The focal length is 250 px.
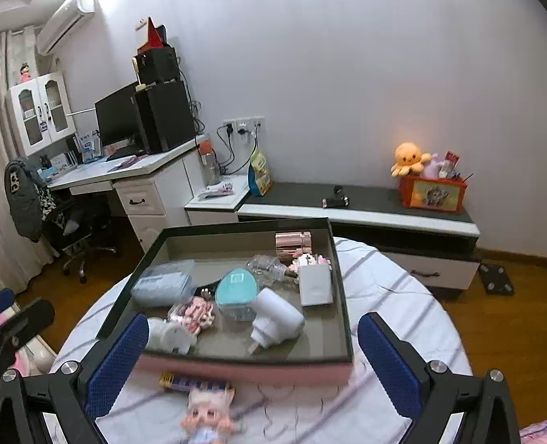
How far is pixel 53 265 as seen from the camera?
5.515 feet

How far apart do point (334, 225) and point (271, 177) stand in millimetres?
555

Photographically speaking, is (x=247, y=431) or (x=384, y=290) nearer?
(x=247, y=431)

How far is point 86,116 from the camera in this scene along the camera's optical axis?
1.623 metres

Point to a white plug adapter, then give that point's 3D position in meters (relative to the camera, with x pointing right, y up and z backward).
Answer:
(277, 321), at (0.005, -0.102, -0.245)

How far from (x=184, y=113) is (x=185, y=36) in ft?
1.674

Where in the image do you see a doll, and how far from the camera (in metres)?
(210, 426), 0.158 metres

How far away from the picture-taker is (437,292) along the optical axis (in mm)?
1066

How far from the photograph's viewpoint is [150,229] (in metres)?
1.220

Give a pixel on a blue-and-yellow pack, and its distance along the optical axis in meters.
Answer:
[195, 384], 0.209 meters

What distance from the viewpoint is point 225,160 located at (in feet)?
4.854

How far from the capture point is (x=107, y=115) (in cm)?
134.6

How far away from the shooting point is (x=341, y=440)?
0.512 feet

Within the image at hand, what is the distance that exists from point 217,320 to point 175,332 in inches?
2.77

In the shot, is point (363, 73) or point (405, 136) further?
point (405, 136)

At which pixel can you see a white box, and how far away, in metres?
(315,286), 0.292 metres

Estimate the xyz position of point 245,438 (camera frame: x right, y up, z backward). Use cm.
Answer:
(-2.2, -20.2, -16.8)

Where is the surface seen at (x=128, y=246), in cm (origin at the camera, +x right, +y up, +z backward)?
(-117.5, -18.1, -179.0)

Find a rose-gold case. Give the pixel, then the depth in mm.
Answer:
[293,243], 359 mm

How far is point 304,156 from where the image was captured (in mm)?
1342

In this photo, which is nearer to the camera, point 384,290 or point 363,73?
point 384,290

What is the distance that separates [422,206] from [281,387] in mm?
1124
